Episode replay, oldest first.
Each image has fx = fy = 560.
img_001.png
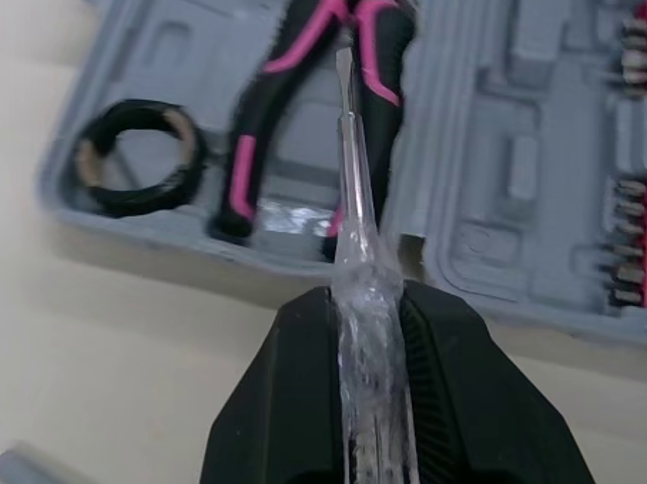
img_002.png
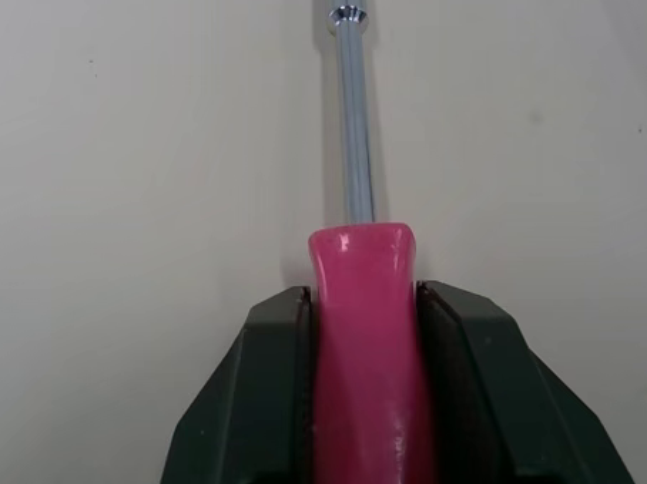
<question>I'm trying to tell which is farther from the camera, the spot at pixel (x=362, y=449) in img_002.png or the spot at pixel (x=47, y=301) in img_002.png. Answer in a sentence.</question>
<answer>The spot at pixel (x=47, y=301) in img_002.png, it's more distant.</answer>
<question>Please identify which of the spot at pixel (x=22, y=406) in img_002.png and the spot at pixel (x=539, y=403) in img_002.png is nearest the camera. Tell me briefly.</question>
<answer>Looks like the spot at pixel (x=539, y=403) in img_002.png.</answer>
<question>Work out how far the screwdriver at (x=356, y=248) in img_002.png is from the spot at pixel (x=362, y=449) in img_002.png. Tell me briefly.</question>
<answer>Looks like 3.2 cm.</answer>
